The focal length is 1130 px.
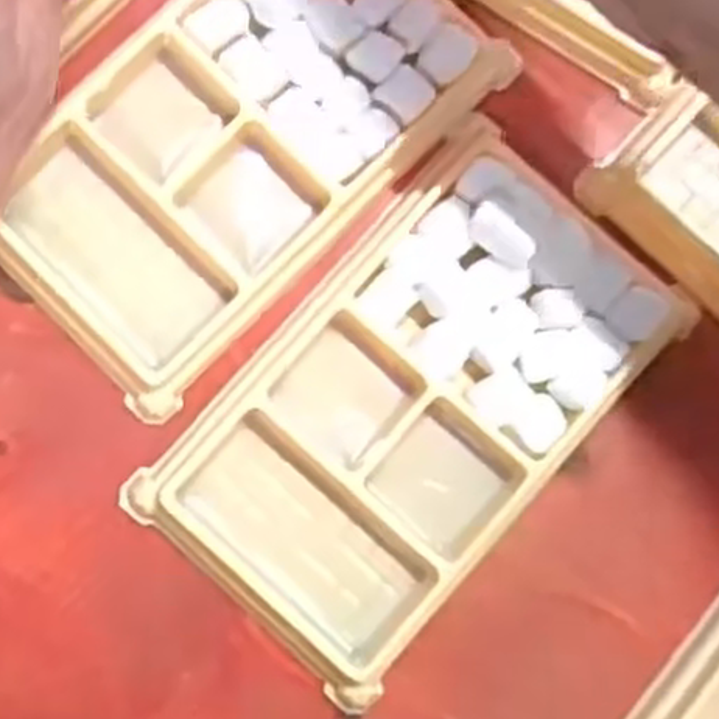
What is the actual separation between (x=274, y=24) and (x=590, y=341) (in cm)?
11.7

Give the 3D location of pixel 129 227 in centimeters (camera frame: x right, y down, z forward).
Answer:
(-6.1, -3.5, 29.6)

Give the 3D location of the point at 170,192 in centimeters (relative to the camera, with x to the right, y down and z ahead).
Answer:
(-4.9, -4.3, 28.5)

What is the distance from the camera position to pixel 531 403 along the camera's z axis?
29.2cm

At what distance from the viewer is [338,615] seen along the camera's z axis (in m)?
0.291

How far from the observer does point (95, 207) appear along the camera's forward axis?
0.292 m

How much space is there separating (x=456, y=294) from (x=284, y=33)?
0.271ft

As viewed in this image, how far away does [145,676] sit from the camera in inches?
11.21

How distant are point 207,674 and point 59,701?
1.49 inches

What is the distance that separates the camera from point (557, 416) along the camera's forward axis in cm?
29.2

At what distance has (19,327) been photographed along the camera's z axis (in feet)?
0.947

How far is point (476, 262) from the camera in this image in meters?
0.295

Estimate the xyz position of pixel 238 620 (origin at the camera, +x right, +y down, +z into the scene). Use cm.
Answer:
(-3.1, 6.6, 28.9)

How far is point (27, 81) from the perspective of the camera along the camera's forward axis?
0.255 metres

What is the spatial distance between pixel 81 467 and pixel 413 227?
0.348 feet

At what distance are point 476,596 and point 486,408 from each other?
1.91 inches

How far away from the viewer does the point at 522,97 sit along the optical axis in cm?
31.3

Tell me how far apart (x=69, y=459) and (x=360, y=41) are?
134mm
